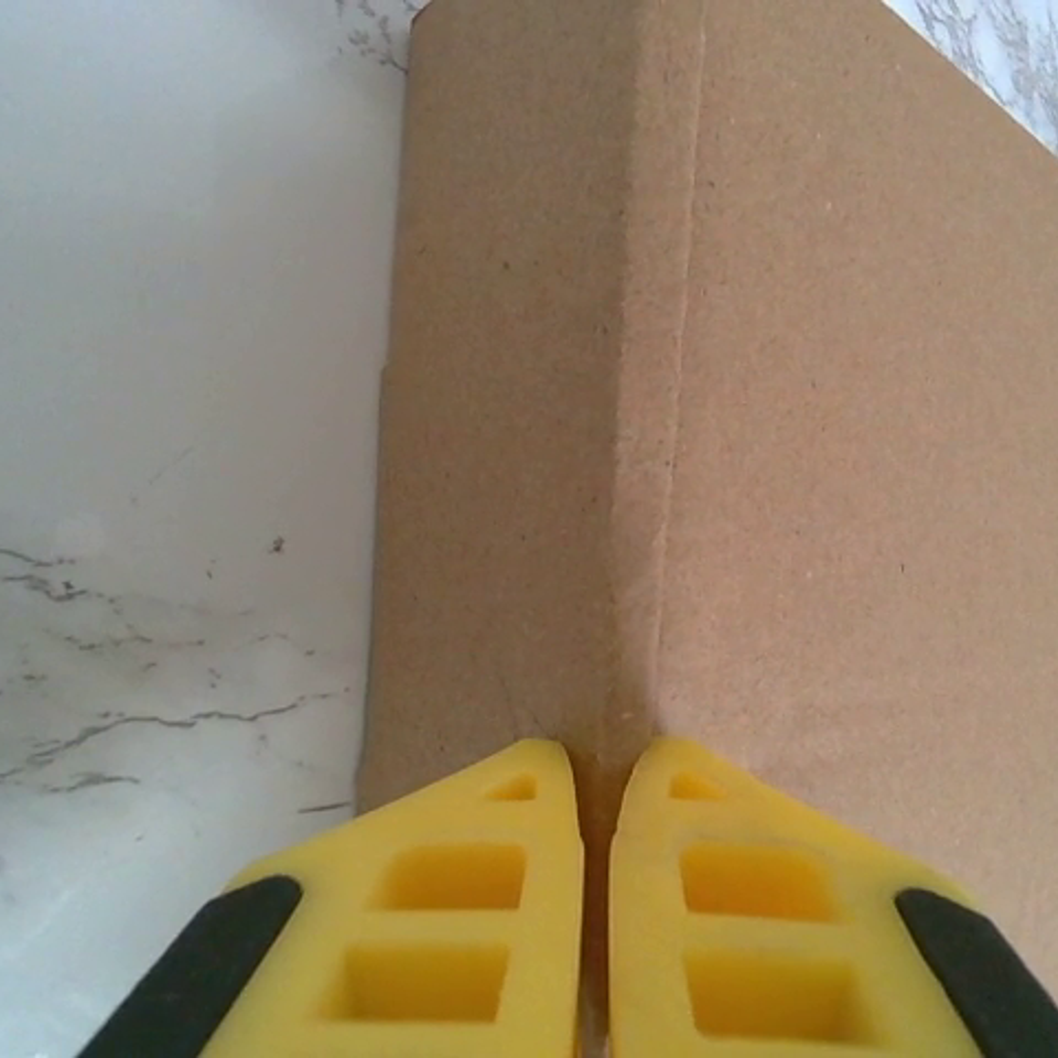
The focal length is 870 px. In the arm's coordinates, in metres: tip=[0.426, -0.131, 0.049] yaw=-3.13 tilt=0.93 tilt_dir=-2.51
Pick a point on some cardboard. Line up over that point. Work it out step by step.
Cardboard: pixel (818, 450)
Where the gripper would land: (432, 740)
Offset right in the picture: about 0.032 m
Offset up in the picture: about 0.039 m
Picture right, in the arm's axes = (cos(yaw), sin(yaw)) = (cos(-3.13), sin(-3.13)) = (-1.000, -0.012)
Picture up, in the arm's axes = (-sin(yaw), cos(yaw)) = (0.012, -1.000)
Move = offset right * picture right + offset up * picture up = 0.032 * (-1.000, -0.012) + 0.039 * (0.012, -1.000) = (-0.032, -0.039) m
Goal = tip + move = (0.426, -0.131) + (-0.032, -0.039) = (0.394, -0.170) m
Distance to move = sqrt((-0.032)^2 + (-0.039)^2) = 0.050 m
Lined up before the move (within 0.02 m)? 0.050 >= 0.02, so no
